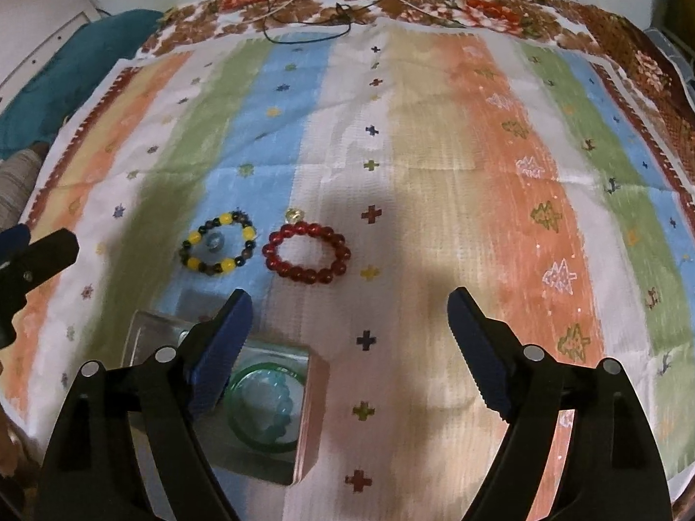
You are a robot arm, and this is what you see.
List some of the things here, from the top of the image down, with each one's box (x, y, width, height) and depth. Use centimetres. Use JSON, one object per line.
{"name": "yellow black bead bracelet", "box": [179, 211, 78, 65], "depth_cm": 25.8}
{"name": "red bead bracelet", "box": [262, 221, 89, 64], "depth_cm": 25.6}
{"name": "green bangle", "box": [225, 362, 80, 92], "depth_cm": 18.9}

